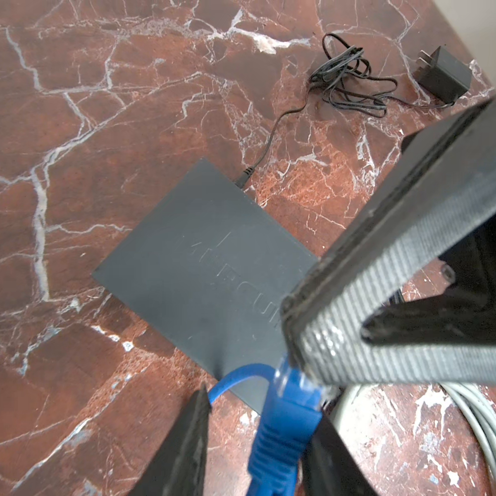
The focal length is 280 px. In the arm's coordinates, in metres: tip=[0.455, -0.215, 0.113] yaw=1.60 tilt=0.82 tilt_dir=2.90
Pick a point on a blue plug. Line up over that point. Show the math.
Blue plug: pixel (282, 420)
Spot straight below the gripper: (250, 408)
Gap right in the image ≈ 0.002 m
Gap up in the image ≈ 0.001 m
Image right, in the arm's axes = (cos(yaw), sin(yaw)) = (cos(1.60), sin(1.60)) = (-0.029, 1.000)
Image up, in the arm's axes = (-sin(yaw), cos(yaw)) = (-1.000, -0.029)
Move = gap right * image right + gap up * image up = 0.002 * (-0.029, 1.000) + 0.001 * (-1.000, -0.029) = (-0.001, 0.002) m
New position = tip + move = (0.455, -0.215) + (-0.001, 0.002) = (0.454, -0.213) m
Length of the move = sqrt((-0.001)^2 + 0.002^2) = 0.002 m
Already lined up (within 0.02 m)? 0.002 < 0.02, so yes
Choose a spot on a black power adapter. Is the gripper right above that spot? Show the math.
Black power adapter: pixel (441, 77)
Spot straight below the gripper: (250, 408)
Gap right in the image ≈ 0.250 m
Gap up in the image ≈ 0.288 m
Image right, in the arm's axes = (cos(yaw), sin(yaw)) = (cos(1.60), sin(1.60)) = (-0.029, 1.000)
Image up, in the arm's axes = (-sin(yaw), cos(yaw)) = (-1.000, -0.029)
Move = gap right * image right + gap up * image up = 0.250 * (-0.029, 1.000) + 0.288 * (-1.000, -0.029) = (-0.295, 0.242) m
New position = tip + move = (0.455, -0.215) + (-0.295, 0.242) = (0.160, 0.027) m
Length of the move = sqrt((-0.295)^2 + 0.242^2) = 0.382 m
Lined up (within 0.02 m)? 0.382 >= 0.02, so no
